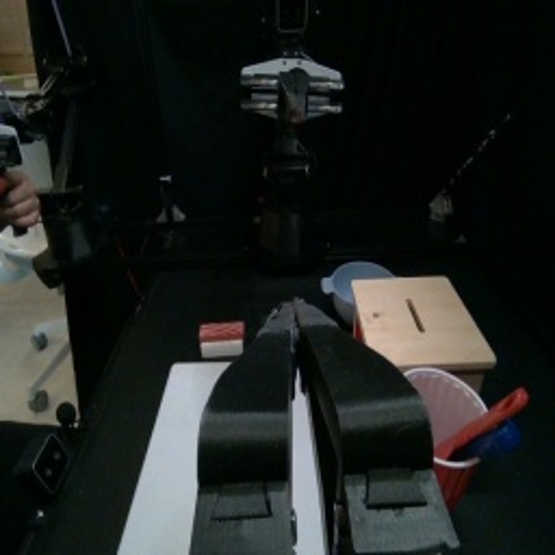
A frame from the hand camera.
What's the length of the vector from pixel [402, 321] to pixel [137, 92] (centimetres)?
around 80.1 cm
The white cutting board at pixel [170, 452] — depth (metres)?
around 0.470 m
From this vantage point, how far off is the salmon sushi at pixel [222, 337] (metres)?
around 0.592 m
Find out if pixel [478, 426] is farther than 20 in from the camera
no
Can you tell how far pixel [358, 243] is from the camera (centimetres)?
around 86.2 cm
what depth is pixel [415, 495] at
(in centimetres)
around 7.0 cm
